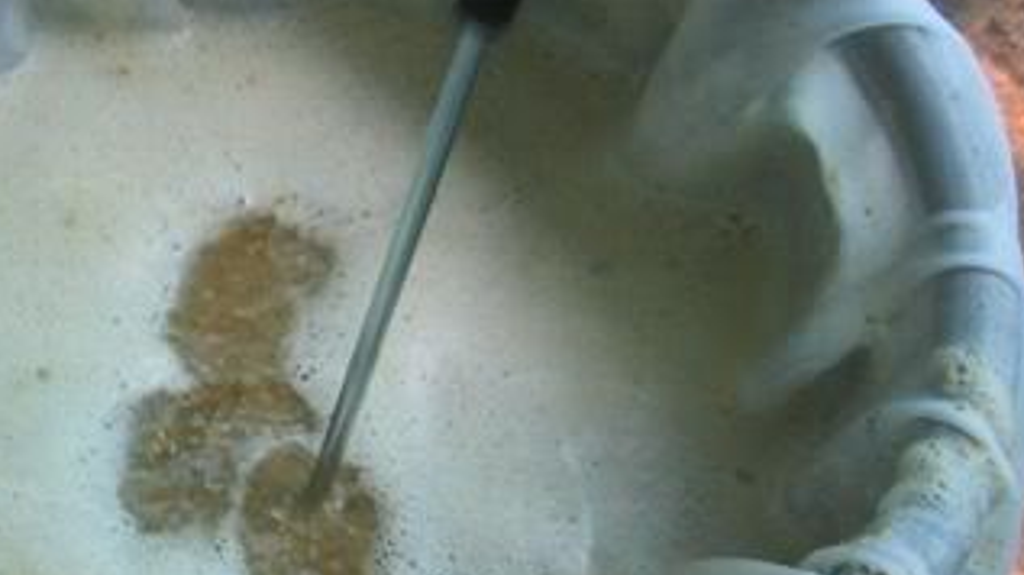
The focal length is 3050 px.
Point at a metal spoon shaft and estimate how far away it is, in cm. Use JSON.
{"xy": [402, 247], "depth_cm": 88.3}
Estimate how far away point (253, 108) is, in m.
1.008
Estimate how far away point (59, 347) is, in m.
0.962
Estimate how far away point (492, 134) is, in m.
0.992
